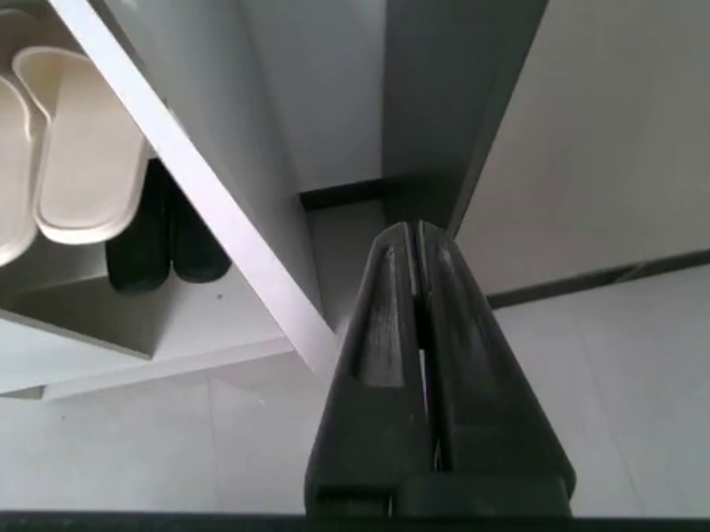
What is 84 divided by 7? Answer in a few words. It is 12
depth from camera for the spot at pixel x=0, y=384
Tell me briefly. Roughly 75.9 centimetres from the viewpoint.
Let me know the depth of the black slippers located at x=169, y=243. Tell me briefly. About 62.8 centimetres from the camera.
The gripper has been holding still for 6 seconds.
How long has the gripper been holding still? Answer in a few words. 6 seconds
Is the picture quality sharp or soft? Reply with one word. Soft
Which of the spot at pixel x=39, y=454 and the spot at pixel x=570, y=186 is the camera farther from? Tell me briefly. Looks like the spot at pixel x=39, y=454.
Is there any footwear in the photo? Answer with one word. Yes
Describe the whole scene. A black gripper points toward a narrow gap between a white cabinet and a dark grey panel. Pale and black slippers sit in the open cabinet on the left, and light grey tiles cover the floor.
